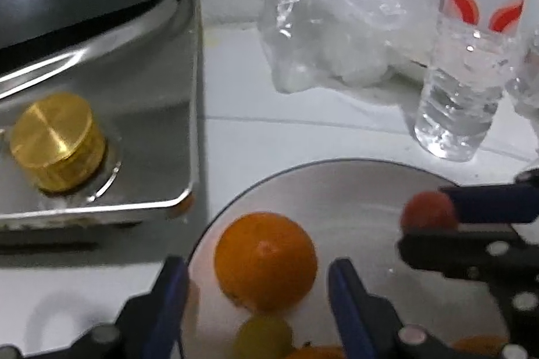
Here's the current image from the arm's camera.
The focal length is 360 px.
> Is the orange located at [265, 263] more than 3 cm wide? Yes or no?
Yes.
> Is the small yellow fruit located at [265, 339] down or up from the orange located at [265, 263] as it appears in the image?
Down.
